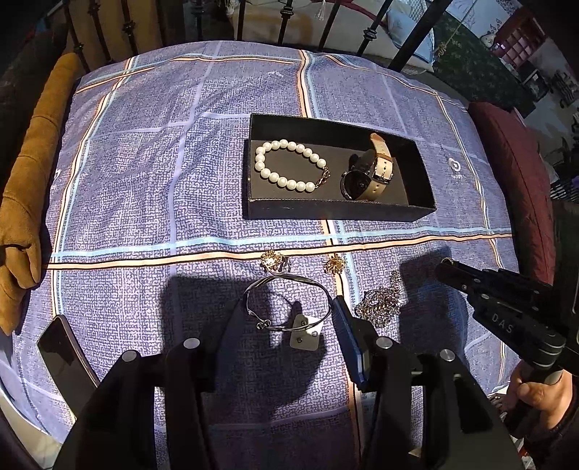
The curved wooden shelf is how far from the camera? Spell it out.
No curved wooden shelf in view
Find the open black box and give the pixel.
(340, 213)
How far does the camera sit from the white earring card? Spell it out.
Eighteen centimetres
